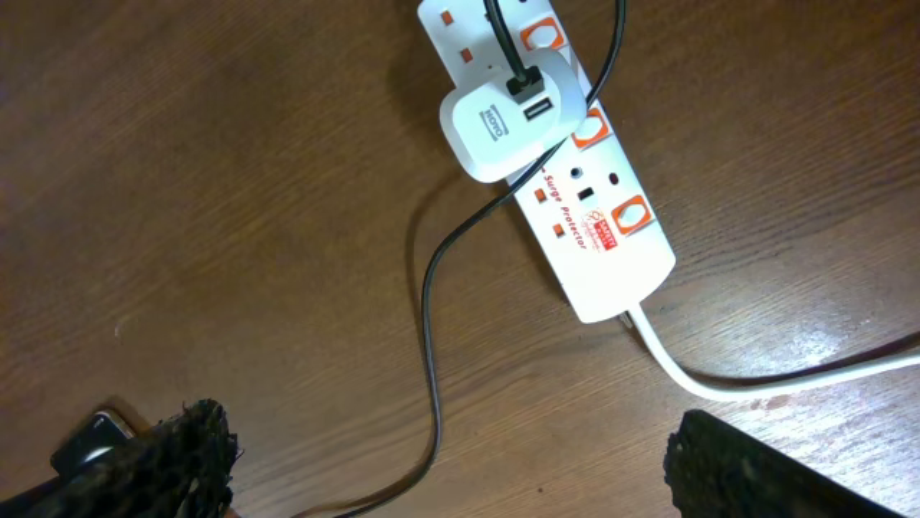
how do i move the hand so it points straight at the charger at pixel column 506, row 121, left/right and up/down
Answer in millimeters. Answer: 24 mm to the right, 37 mm up
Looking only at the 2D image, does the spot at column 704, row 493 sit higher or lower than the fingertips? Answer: lower
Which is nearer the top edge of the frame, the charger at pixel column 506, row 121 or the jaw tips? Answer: the charger at pixel column 506, row 121
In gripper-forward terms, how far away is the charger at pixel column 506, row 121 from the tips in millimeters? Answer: 161 mm
